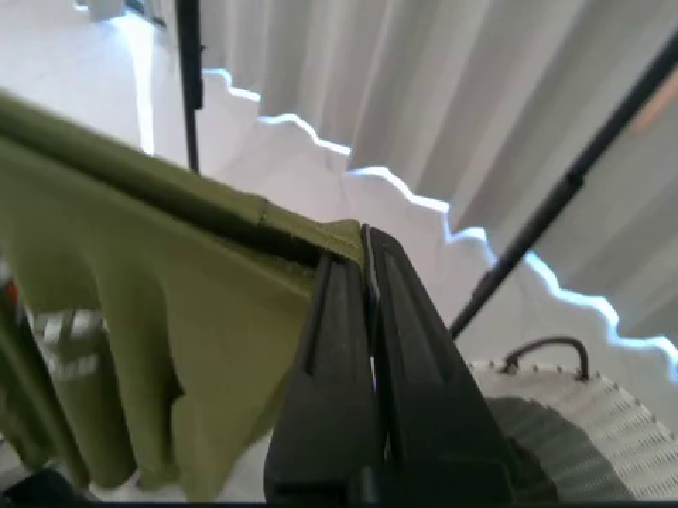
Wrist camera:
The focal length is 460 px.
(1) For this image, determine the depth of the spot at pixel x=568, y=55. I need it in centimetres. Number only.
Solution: 109
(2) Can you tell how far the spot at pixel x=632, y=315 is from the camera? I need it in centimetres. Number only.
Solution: 138
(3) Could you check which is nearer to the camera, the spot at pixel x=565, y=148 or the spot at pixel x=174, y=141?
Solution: spot at pixel x=565, y=148
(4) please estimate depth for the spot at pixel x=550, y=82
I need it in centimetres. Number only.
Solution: 114
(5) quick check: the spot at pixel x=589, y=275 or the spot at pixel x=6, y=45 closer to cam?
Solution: spot at pixel x=589, y=275
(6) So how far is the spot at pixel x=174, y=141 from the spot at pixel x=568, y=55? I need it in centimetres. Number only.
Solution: 122
